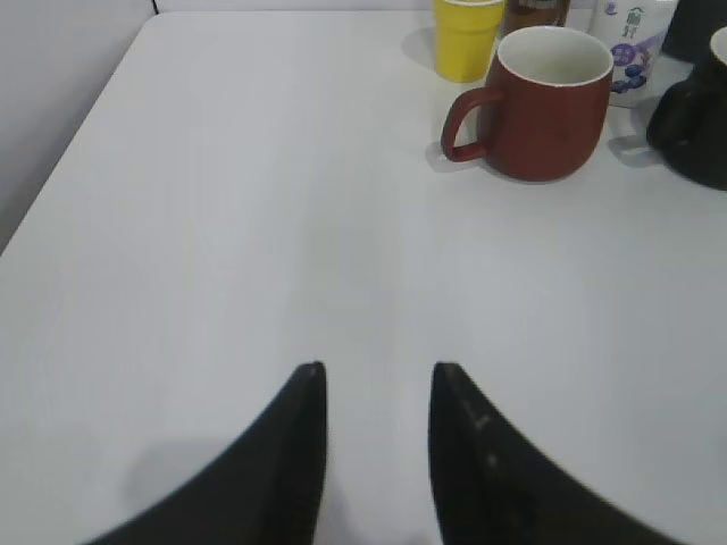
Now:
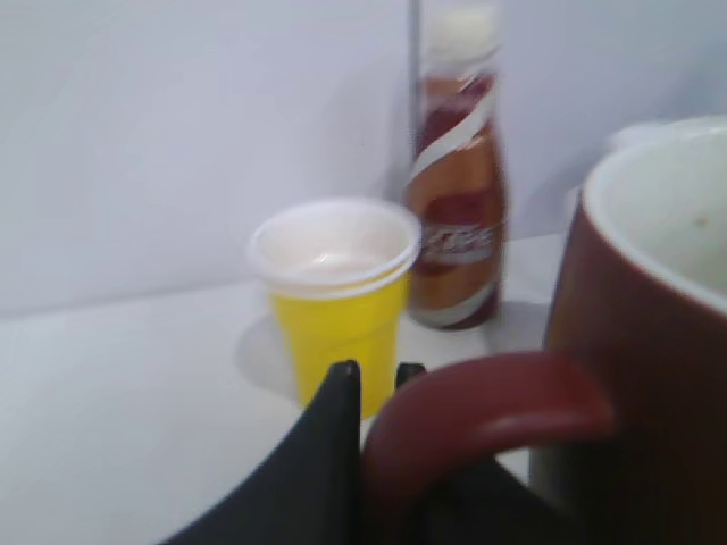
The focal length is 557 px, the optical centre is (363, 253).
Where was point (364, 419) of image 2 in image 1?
[467, 82]
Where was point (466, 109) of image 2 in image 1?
out of view
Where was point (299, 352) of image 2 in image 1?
[444, 37]
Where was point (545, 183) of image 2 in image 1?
out of view
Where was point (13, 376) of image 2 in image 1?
[288, 38]
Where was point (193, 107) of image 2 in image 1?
out of view
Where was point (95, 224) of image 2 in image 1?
out of view
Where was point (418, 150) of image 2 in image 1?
out of view
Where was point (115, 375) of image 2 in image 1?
[341, 46]
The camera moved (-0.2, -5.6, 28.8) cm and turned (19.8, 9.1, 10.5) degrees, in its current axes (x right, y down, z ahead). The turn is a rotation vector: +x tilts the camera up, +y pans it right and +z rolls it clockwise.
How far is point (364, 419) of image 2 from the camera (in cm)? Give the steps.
Match in image 1: (467, 82)
Lens distortion: small
Without the rotation = (467, 82) rotated by (-19.8, -9.1, -10.5) degrees = (361, 273)
Shift in y = 273 - 419 = -146 px
Pixels from centre = 273 - 253 = 20 px
Depth = (focal length · move down - pixels from centre · move ahead) / shift = (557 · (-5.6) - 20 · 28.8) / (-146) = (-3119.2 - 576) / (-146) = -3695.2 / (-146) = 25.3 cm
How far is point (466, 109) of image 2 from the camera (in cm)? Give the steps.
Match in image 1: out of view, so can't triangulate
Estimated depth ≈ 26.0 cm
